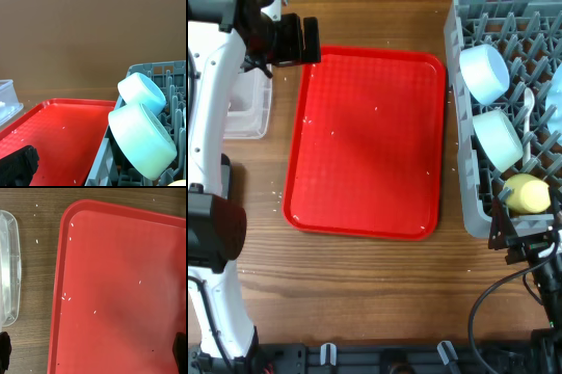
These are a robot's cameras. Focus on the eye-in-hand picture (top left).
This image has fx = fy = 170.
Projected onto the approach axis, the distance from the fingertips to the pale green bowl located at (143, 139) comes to 8 cm.
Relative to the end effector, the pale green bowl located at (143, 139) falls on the right.
